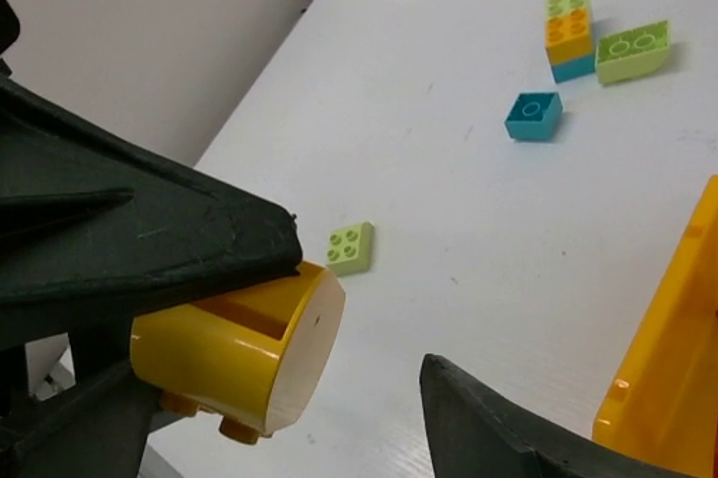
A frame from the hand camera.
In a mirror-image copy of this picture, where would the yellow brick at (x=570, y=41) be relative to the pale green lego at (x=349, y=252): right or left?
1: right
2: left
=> 2
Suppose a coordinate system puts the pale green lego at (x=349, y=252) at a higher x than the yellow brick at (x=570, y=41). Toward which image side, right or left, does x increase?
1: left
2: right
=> 1
